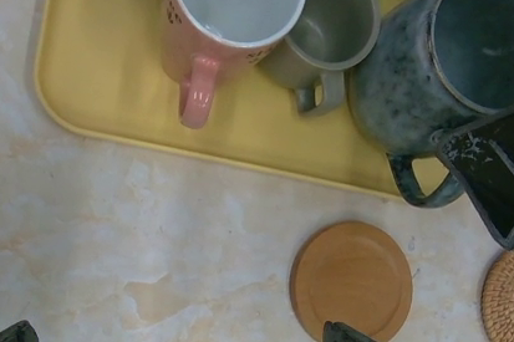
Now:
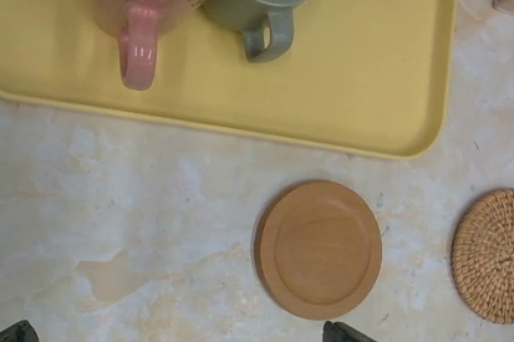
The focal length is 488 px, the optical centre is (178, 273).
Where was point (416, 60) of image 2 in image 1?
hidden
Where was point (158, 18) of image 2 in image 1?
[219, 69]
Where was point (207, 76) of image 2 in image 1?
[254, 121]
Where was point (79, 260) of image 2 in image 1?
[127, 281]
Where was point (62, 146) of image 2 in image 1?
[120, 176]
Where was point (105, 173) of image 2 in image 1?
[156, 203]
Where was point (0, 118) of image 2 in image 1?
[67, 149]
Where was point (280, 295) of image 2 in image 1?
[312, 327]
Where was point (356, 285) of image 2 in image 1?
[386, 323]
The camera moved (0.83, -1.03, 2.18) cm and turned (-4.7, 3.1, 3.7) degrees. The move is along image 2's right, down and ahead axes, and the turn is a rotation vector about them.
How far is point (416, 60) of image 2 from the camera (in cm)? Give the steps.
Match in image 1: hidden, so can't triangulate
Depth by eye ≈ 32.9 cm
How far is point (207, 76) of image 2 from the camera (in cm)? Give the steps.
Match in image 1: (254, 121)
Lens distortion: small
Without the rotation = (254, 121) rotated by (4.7, -3.1, -3.7) degrees = (218, 73)
Parallax in x = 218 - 207 = 11 px
Pixels from centre = 218 - 178 = 40 px
Depth = (focal length × move right - pixels from centre × move ahead) / parallax = (488 × 0.83 - 40 × 2.18) / 11 = (405.04 - 87.2) / 11 = 317.84 / 11 = 28.9 cm
